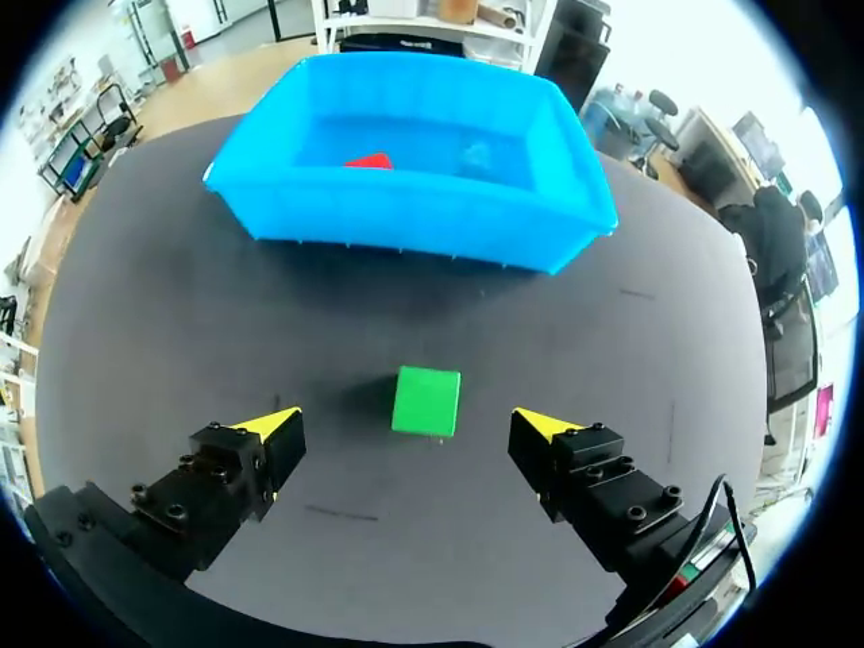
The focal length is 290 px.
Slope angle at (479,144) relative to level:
1°
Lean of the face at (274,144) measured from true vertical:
2°
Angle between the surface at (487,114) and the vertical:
4°
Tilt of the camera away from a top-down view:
17°
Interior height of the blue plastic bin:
6.9 cm
